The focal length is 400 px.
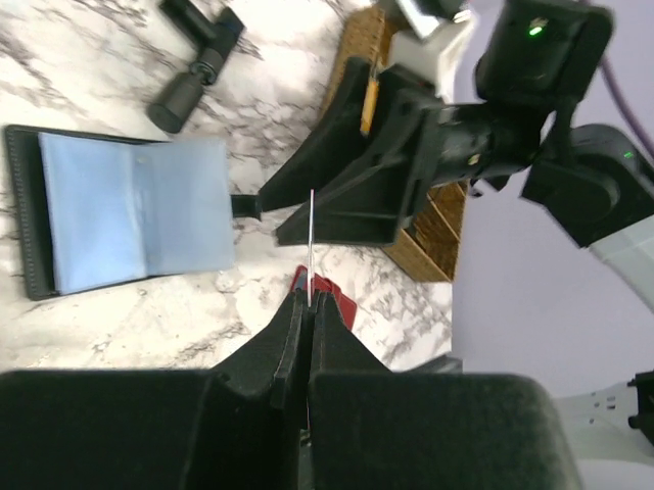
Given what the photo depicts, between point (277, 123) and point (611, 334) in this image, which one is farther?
point (611, 334)

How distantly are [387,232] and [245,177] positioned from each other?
0.171 meters

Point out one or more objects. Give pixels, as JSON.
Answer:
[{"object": "credit card", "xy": [309, 246]}]

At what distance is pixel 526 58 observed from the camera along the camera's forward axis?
0.248 metres

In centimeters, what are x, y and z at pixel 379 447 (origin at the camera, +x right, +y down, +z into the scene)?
(0.4, 1.5, 2.9)

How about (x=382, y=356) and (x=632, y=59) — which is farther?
(x=632, y=59)

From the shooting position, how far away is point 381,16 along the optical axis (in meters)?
0.470

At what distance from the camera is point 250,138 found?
0.384m

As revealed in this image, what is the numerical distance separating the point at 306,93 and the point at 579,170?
11.73 inches

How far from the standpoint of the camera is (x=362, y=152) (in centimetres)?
29.5

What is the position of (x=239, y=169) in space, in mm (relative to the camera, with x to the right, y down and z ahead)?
(-84, -74, 372)

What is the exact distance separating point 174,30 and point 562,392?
82.5 cm

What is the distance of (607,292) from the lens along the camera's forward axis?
2.301 ft

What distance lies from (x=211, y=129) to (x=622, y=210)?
0.319 metres

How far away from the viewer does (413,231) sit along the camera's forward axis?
0.647 metres

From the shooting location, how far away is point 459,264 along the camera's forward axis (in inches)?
33.59

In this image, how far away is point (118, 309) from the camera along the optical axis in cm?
28.2

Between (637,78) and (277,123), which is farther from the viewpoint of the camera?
(637,78)
